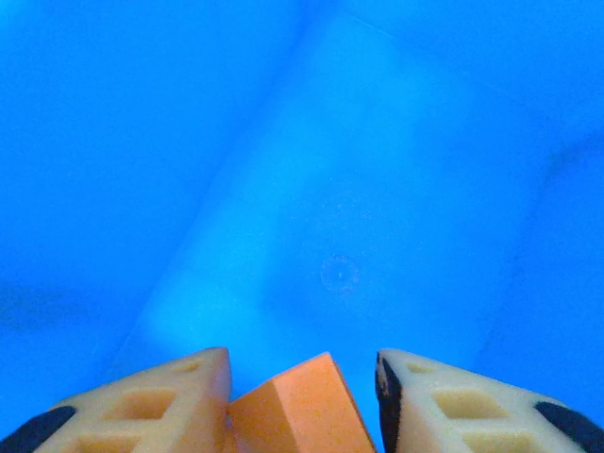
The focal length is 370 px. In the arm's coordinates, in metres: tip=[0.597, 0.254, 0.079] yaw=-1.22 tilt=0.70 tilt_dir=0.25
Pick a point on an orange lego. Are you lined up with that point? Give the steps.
Orange lego: at (302, 410)
Spot straight below the gripper: (303, 367)
Gap right in the image ≈ -0.003 m
Gap up in the image ≈ -0.005 m
Image right, in the arm's axes = (cos(yaw), sin(yaw)) = (cos(-1.22), sin(-1.22)) = (0.344, -0.939)
Image up, in the arm's axes = (-sin(yaw), cos(yaw)) = (0.939, 0.344)
Move = gap right · image right + gap up · image up = -0.003 · (0.344, -0.939) + (-0.005) · (0.939, 0.344) = (-0.006, 0.001) m
Target = tip + move = (0.597, 0.254) + (-0.006, 0.001) = (0.591, 0.255) m
Length of the move = √((-0.006)² + 0.001²) = 0.006 m
Lined up (within 0.02 m)? 0.006 < 0.02, so yes
